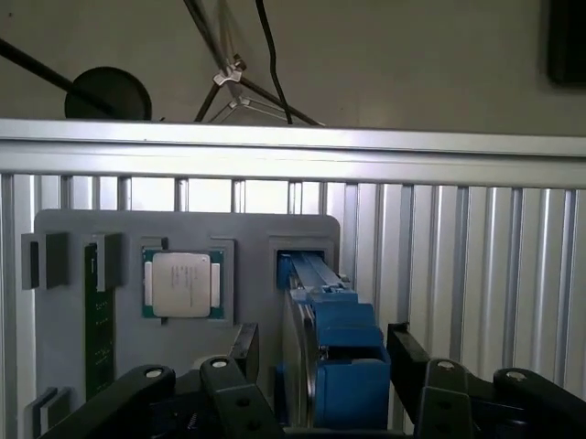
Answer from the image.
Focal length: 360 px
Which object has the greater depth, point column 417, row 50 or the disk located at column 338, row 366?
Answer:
Point column 417, row 50
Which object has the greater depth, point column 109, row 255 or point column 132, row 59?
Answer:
Point column 132, row 59
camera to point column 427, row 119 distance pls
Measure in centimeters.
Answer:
108.1 centimetres
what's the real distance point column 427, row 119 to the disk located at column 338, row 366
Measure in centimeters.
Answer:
111.3 centimetres
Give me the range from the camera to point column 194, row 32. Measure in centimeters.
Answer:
102.6 centimetres
